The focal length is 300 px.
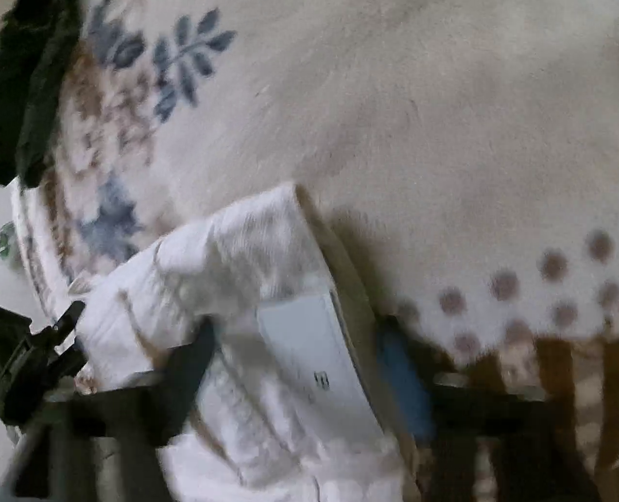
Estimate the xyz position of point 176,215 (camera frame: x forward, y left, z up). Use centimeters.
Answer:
(17.7, 8.5, 2.3)

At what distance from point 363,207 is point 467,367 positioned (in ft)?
0.30

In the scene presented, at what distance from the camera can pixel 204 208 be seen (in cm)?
16.4

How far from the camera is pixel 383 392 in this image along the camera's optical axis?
12.6 centimetres

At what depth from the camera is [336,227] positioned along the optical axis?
0.13 metres

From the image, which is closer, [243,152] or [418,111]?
[418,111]

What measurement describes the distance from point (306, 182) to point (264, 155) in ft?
0.09

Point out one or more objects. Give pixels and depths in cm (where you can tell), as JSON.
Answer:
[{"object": "blanket", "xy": [443, 107], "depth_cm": 9.4}, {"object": "white label", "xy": [313, 340]}, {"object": "white pants", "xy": [250, 262]}]

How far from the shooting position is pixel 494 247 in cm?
10.1

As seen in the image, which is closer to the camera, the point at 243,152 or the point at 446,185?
the point at 446,185

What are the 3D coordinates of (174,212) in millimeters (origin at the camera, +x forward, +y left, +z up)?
(178, 87, 24)

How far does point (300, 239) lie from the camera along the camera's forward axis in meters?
0.12

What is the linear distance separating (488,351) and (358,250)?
0.259 feet

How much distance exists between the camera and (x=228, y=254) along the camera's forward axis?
0.440 feet

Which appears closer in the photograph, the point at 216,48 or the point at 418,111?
the point at 418,111

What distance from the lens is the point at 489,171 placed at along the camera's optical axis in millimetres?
93

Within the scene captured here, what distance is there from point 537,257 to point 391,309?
2.71 inches

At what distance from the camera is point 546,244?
0.292 feet
